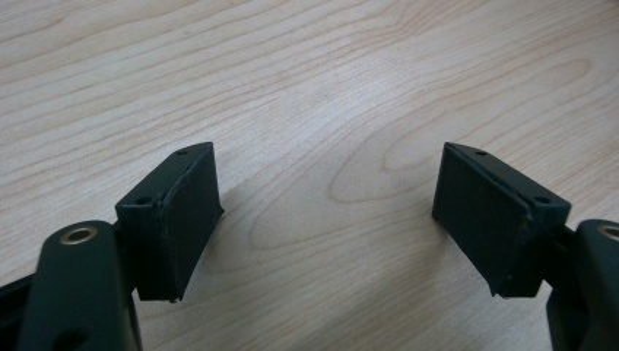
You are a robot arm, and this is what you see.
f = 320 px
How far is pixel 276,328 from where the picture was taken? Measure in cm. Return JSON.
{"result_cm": 8.8}
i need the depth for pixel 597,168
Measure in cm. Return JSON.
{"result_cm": 11.1}
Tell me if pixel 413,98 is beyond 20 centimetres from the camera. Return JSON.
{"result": false}
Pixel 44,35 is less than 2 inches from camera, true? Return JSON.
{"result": false}
